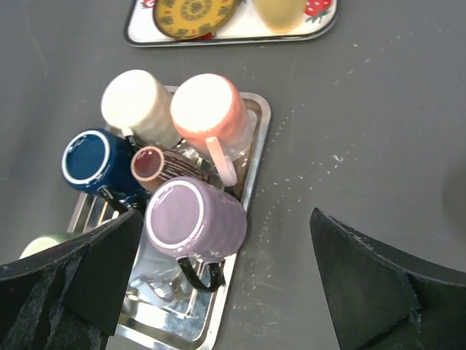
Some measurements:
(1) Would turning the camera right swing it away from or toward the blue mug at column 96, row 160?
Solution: Away from.
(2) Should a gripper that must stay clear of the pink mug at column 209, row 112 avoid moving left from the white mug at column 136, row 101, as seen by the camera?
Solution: No.
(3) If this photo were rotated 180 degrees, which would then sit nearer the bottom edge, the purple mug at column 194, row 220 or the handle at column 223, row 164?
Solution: The handle.
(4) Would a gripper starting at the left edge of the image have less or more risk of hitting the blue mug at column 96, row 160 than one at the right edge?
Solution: More.
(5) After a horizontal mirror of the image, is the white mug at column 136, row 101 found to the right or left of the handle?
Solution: Right.
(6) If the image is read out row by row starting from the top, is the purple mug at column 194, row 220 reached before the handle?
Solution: No.
